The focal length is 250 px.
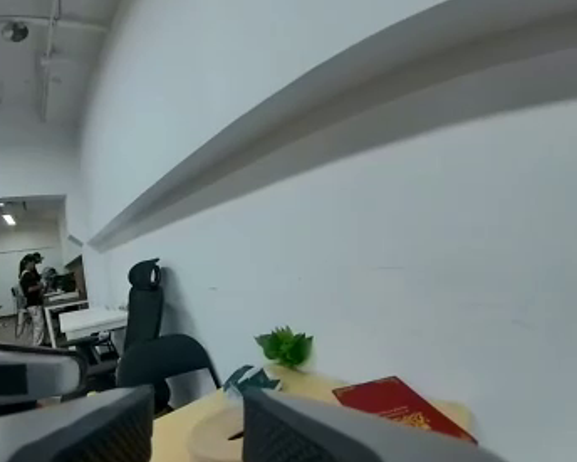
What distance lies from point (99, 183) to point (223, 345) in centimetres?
170.0

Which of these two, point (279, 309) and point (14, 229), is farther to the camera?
point (14, 229)

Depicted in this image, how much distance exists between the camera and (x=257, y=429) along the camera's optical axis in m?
0.087

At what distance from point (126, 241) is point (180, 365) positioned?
1.271 meters

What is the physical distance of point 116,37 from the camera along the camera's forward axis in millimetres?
1341

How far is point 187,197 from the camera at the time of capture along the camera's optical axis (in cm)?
112.6

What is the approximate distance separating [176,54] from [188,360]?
1.300 meters

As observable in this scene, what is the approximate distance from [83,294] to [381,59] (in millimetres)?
4441

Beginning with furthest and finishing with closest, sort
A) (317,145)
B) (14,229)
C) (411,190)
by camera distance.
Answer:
(14,229) > (317,145) > (411,190)

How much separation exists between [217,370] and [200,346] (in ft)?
0.455

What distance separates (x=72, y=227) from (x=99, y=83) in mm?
1736

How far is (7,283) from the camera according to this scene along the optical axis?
8.421 ft

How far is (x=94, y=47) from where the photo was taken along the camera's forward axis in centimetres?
162.6

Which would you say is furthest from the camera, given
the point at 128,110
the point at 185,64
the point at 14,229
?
the point at 14,229

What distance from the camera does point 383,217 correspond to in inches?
24.56

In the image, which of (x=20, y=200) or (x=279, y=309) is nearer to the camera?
(x=279, y=309)

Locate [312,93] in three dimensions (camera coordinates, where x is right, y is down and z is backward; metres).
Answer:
(0.073, -0.333, -0.619)

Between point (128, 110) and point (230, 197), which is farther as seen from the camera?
point (128, 110)

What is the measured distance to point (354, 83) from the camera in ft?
2.003

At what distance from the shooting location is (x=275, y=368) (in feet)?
2.563

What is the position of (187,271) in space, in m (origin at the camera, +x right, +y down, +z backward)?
(-0.490, 0.196, -1.166)

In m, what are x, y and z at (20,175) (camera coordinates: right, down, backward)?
(-2.940, -0.791, -1.836)

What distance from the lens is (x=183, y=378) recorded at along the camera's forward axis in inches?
48.55
